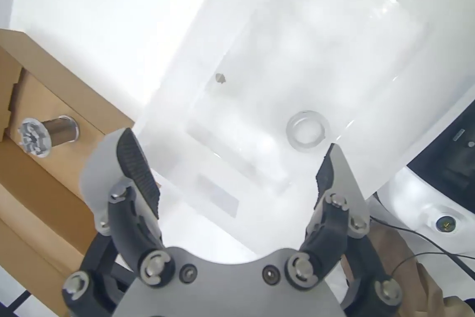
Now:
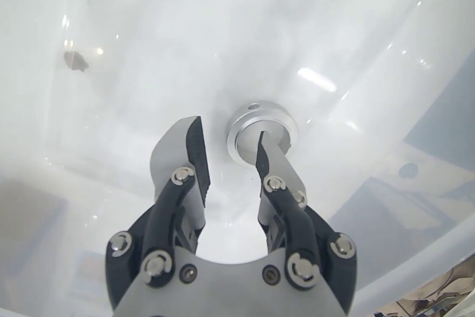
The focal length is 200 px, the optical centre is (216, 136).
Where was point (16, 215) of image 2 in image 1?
[175, 145]
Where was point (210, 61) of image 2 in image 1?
[287, 86]
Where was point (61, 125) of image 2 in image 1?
[200, 110]
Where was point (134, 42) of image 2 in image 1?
[252, 73]
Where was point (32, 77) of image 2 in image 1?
[198, 83]
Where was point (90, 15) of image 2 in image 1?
[235, 59]
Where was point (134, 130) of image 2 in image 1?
[237, 118]
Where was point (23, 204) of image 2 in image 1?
[178, 142]
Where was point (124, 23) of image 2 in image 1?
[250, 64]
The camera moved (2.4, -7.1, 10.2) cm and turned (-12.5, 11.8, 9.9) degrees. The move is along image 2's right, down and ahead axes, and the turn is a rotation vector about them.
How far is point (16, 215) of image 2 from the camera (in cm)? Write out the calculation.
Match in image 1: (175, 145)
Lens distortion: too large to triangulate
Depth by eye ≈ 10.7 cm
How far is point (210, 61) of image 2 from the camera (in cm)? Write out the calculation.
Match in image 1: (287, 86)
Lens distortion: small
With the camera's turn undone = (287, 86) rotated by (12.5, -11.8, -9.9) degrees = (234, 31)
Parallax in y = 31 - 61 = -30 px
Pixels from centre = 31 - 136 = -105 px
Depth = (focal length × move down - pixels from centre × move ahead) / parallax = (200 × (-7.1) - (-105) × 10.2) / (-30) = (-1420 - (-1071)) / (-30) = -349 / (-30) = 11.6 cm
